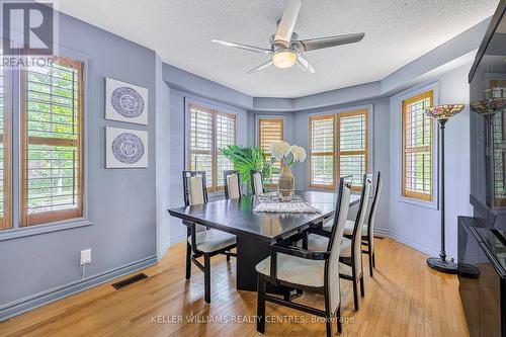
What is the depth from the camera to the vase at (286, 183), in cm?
265.0
